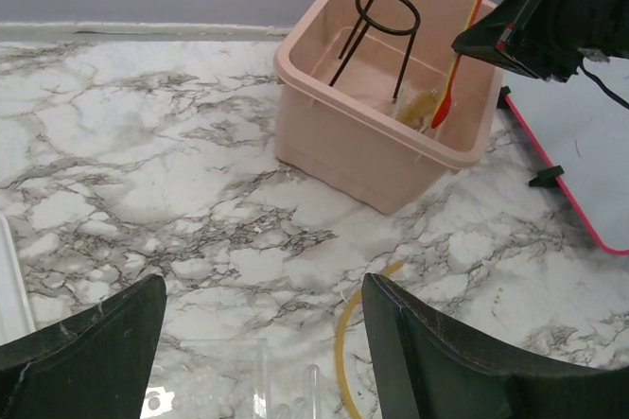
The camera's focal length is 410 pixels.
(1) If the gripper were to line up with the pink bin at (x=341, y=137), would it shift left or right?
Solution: right
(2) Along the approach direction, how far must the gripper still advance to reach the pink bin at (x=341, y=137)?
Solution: about 25.3 cm
